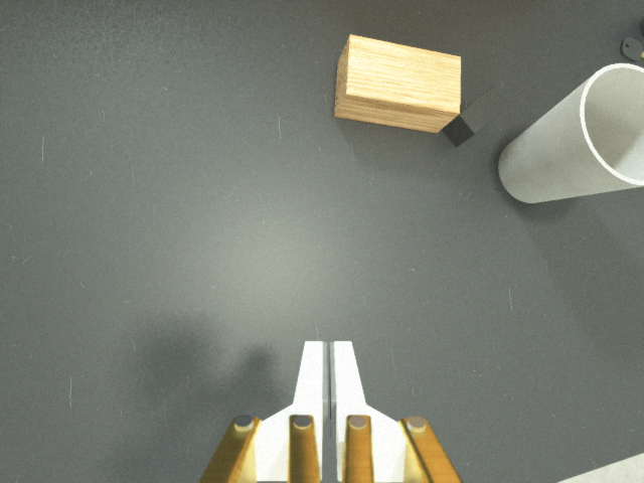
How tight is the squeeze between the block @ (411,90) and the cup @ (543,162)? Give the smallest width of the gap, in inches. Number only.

2.4

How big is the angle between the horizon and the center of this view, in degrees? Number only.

76

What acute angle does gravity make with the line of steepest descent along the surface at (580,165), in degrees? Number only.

7

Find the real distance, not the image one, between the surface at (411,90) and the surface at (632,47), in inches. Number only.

11.3

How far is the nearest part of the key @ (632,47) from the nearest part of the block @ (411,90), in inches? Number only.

8.5

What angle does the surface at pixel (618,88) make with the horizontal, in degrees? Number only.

83

